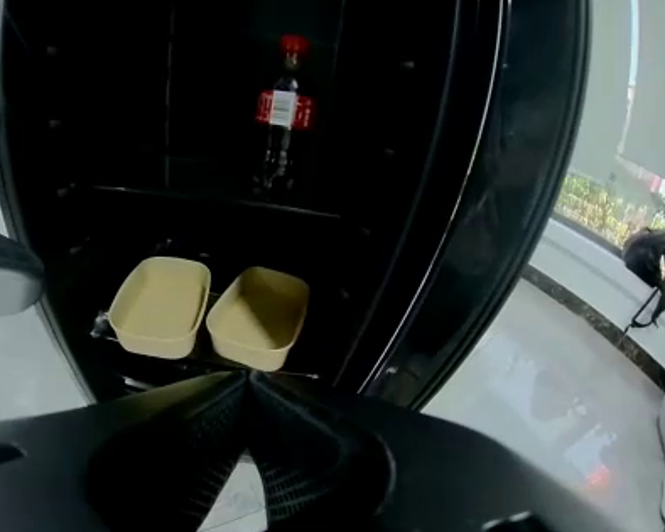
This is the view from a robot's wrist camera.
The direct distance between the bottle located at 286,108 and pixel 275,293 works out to 25.6cm.
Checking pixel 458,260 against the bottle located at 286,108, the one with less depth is pixel 458,260.
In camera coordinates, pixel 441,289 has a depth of 14.2cm.
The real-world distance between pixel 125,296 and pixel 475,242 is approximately 35.1cm.
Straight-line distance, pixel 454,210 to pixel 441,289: 4.2cm.
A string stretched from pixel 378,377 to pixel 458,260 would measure 9.9cm.
